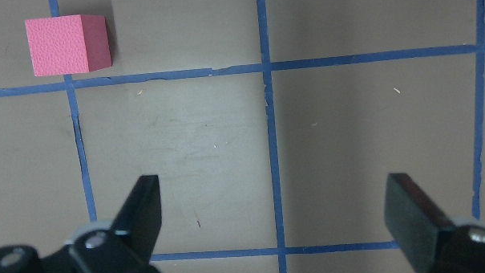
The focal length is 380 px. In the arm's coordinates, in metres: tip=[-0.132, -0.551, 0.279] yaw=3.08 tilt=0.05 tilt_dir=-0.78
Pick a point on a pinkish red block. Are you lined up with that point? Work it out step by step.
Pinkish red block: pixel (66, 44)
Where the gripper would land: (269, 80)
Error right in the picture ~ -0.205 m
Error up in the picture ~ 0.046 m
Picture right, in the arm's axes = (cos(yaw), sin(yaw)) = (cos(3.08), sin(3.08)) = (-0.998, 0.062)
Picture up, in the arm's axes = (-sin(yaw), cos(yaw)) = (-0.062, -0.998)
Move = error right * picture right + error up * picture up = -0.205 * (-0.998, 0.062) + 0.046 * (-0.062, -0.998) = (0.202, -0.059) m
Target = tip + move = (-0.132, -0.551) + (0.202, -0.059) = (0.070, -0.610) m
Distance to move = sqrt(0.202**2 + (-0.059)**2) = 0.210 m
Lined up (within 0.02 m)? 0.210 >= 0.02, so no
